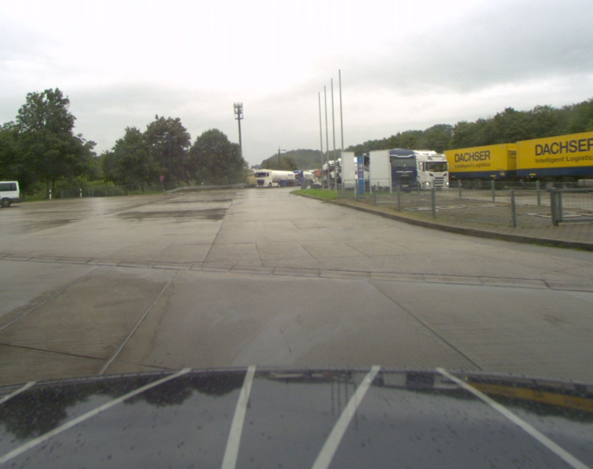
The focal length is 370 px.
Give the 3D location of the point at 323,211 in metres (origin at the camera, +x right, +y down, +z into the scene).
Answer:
(1.13, -1.18, 18.06)

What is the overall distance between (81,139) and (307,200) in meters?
33.6

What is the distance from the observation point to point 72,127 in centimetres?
4044

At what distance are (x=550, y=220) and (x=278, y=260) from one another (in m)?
6.78

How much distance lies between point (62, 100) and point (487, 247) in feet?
154

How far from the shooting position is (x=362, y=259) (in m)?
7.72

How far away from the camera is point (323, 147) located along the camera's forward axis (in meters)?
36.3

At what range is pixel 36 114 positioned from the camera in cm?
3783

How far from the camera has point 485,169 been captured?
1356 inches

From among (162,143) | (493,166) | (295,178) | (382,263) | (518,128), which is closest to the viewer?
(382,263)

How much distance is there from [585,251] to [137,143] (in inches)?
2143

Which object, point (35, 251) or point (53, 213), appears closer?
point (35, 251)

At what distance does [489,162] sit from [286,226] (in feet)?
91.4

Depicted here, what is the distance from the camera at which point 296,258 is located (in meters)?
7.66

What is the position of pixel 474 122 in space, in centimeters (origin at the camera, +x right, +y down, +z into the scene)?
(2760, -1802, 6032)

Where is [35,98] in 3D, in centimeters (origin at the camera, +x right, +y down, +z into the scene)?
(-3004, -1536, 3702)

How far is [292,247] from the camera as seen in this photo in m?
8.89

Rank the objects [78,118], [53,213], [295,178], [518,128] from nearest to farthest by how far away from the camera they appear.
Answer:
[53,213] < [78,118] < [518,128] < [295,178]

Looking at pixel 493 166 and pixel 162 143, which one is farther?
pixel 162 143

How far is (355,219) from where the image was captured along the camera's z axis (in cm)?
1428

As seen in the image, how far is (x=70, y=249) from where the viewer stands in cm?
875

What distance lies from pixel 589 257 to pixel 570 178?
24450mm

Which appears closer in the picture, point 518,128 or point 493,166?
point 493,166
